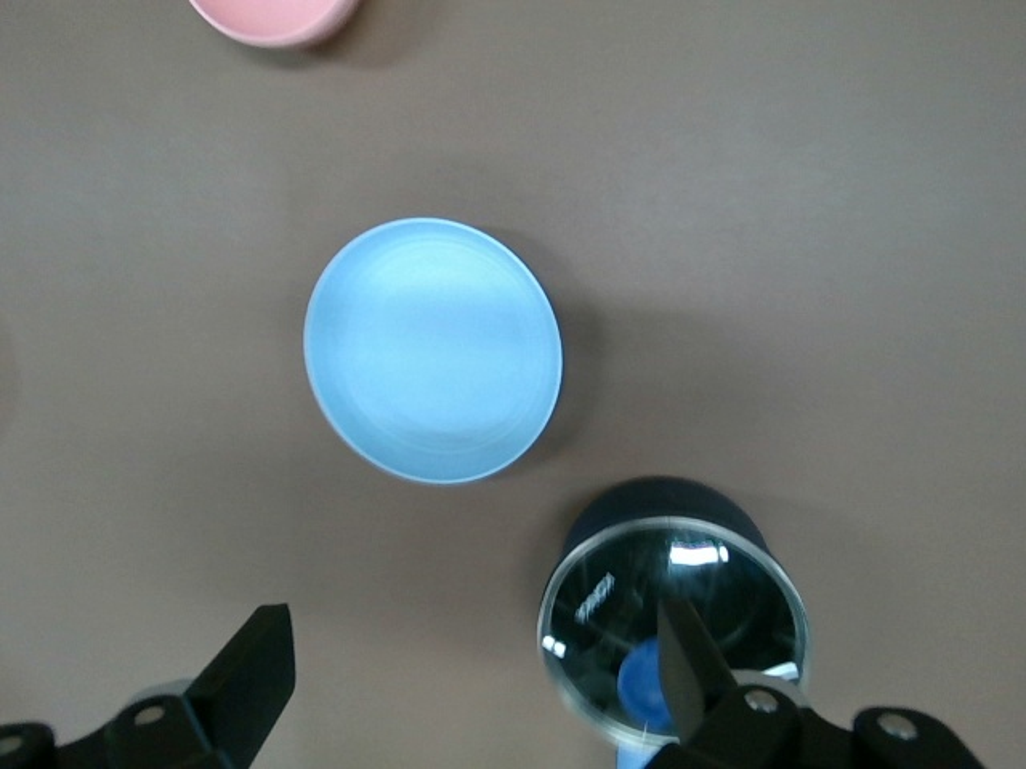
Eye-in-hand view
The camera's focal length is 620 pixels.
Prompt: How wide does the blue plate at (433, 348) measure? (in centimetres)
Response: Something like 19.8 cm.

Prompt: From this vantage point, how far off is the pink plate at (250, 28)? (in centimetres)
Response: It's 43.1 cm away.

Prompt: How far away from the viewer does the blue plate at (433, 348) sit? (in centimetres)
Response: About 47.9 cm.

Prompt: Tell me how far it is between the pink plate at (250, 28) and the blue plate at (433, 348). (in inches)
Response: That's roughly 10.2 in.

